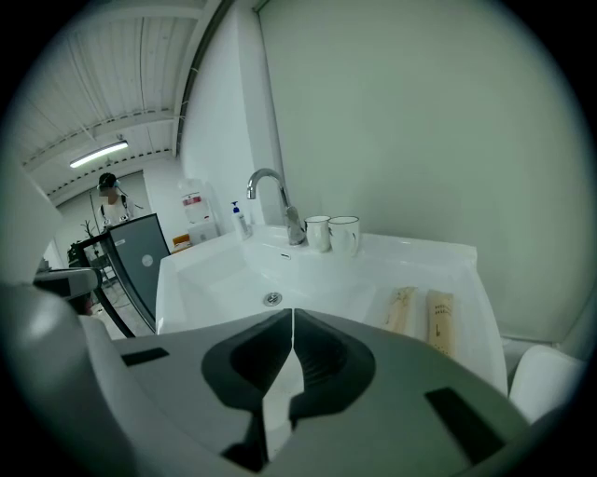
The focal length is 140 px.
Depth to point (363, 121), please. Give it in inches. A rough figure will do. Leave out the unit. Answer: 14
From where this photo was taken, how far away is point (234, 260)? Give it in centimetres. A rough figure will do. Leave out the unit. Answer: 62
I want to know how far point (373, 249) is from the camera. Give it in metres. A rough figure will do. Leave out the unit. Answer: 0.35
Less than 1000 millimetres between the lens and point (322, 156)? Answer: Yes.
